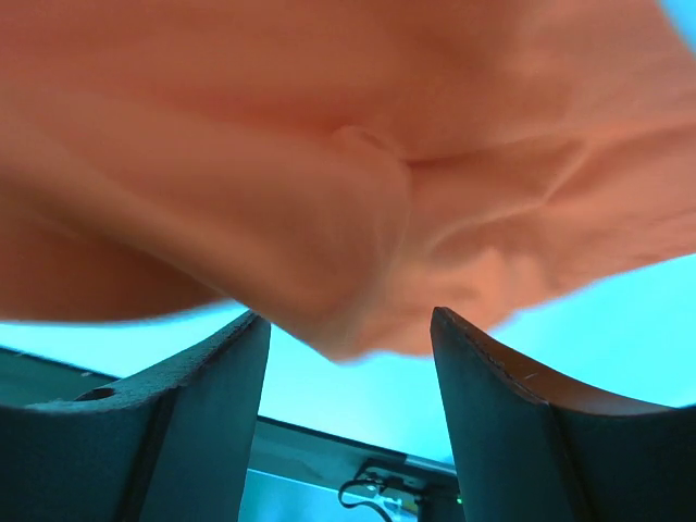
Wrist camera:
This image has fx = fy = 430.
Okay, the spot at [288, 373] versus the spot at [458, 442]: which one's closer to the camera?
The spot at [458, 442]
Does the camera see the spot at [411, 291] from a shorter distance than the spot at [505, 135]? Return a boolean.
False
camera to the spot at [468, 266] distance pls
About 223 millimetres
depth from camera for the spot at [339, 382]
About 333 millimetres
distance from camera to the spot at [141, 456]?
About 61 millimetres
